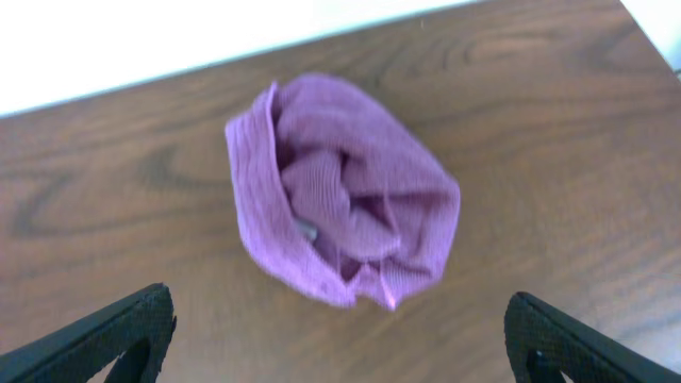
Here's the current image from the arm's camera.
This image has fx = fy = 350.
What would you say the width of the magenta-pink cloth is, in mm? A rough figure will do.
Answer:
157
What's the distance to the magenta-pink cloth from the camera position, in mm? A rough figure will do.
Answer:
185
